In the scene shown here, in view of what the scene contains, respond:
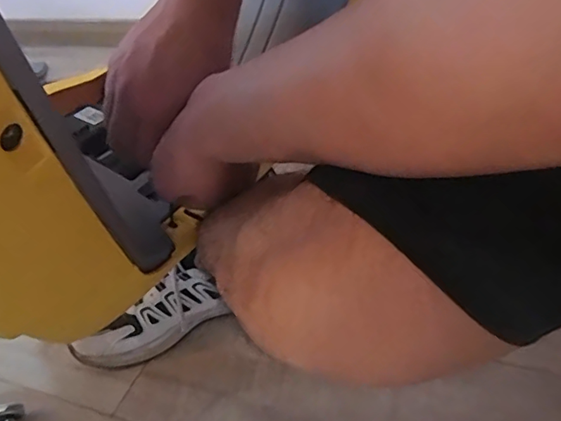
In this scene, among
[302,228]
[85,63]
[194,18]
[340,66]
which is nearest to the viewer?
[340,66]

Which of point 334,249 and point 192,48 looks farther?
point 192,48

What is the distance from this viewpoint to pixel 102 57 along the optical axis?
64.20 inches

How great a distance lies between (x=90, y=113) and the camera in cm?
59.0

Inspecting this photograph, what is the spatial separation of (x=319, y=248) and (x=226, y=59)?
0.738ft

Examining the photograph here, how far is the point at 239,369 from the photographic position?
59.3cm

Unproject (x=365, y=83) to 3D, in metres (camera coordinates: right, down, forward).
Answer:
(0.029, -0.044, 0.179)

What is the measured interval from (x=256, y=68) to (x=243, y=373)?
0.417 metres

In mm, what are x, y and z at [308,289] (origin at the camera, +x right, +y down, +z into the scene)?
(11, 32, 202)

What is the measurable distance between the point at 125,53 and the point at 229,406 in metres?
0.379

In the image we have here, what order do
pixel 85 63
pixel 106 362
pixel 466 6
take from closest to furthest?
1. pixel 466 6
2. pixel 106 362
3. pixel 85 63

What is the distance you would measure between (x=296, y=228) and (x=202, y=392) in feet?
1.340

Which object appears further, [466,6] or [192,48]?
[192,48]

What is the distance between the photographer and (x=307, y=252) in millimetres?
208

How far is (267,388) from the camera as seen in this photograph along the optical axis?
569mm

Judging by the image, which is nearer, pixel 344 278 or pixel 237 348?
pixel 344 278

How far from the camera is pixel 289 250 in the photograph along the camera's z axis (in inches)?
8.42

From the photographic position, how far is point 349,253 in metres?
0.201

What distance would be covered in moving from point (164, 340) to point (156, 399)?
0.267ft

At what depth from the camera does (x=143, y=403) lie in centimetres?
55.4

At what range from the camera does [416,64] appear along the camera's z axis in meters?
0.159

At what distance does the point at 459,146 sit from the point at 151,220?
0.332 meters

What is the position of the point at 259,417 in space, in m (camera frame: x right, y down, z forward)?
(-0.022, 0.222, 0.533)
